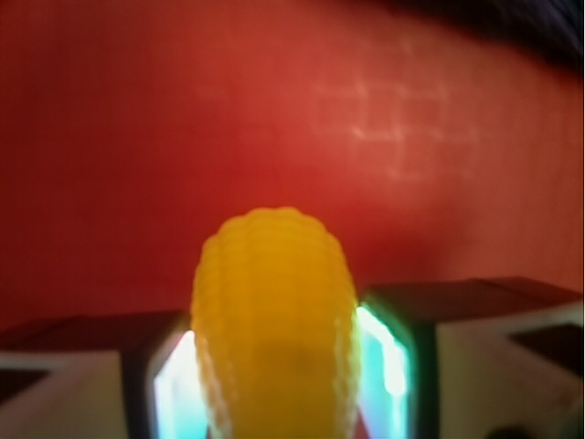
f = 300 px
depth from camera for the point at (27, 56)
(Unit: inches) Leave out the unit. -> 2.9
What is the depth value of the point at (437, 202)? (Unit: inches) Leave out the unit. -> 3.7
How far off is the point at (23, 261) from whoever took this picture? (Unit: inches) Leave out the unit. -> 3.6
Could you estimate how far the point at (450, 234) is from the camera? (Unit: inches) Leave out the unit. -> 3.8
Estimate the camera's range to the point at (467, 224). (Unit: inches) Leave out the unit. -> 3.8
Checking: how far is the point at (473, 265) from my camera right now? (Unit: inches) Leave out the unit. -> 4.0
